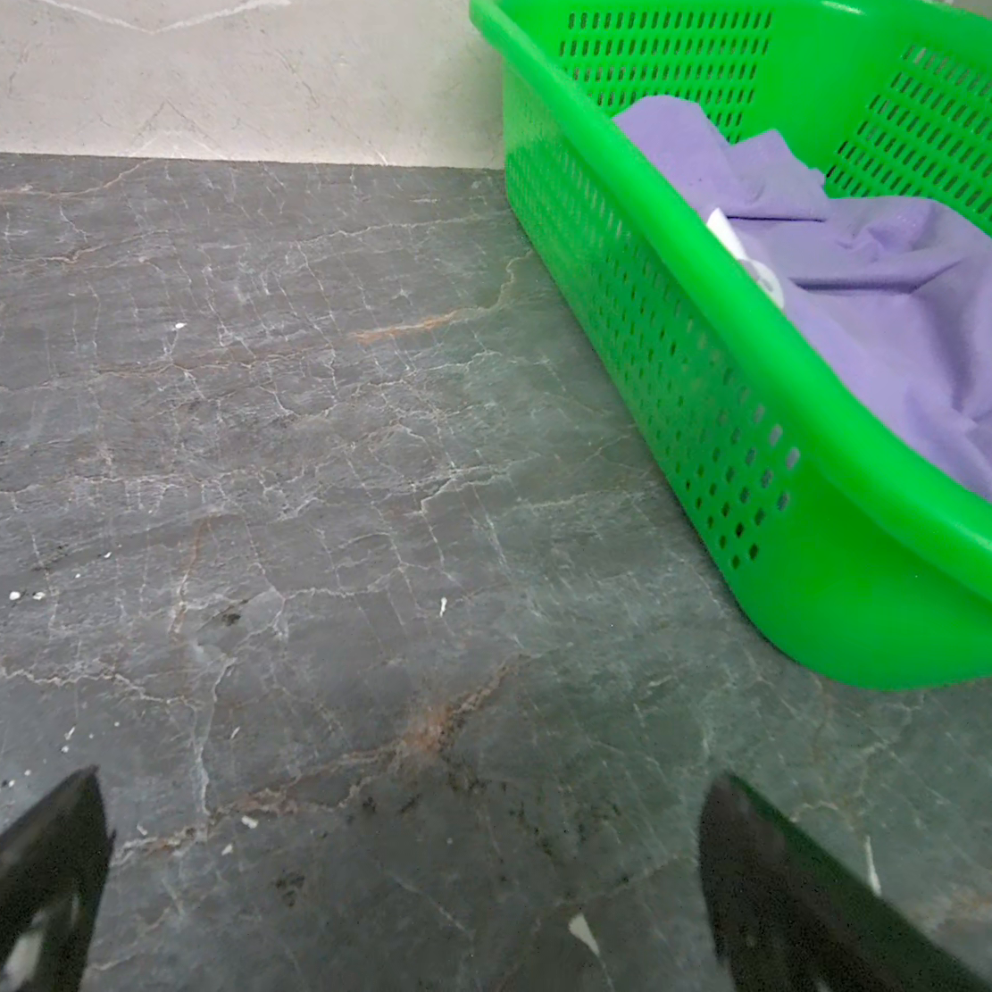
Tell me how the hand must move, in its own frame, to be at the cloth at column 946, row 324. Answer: right by 21.3 cm, up by 2.6 cm, forward by 16.7 cm
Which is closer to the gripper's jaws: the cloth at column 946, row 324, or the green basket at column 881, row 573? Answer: green basket
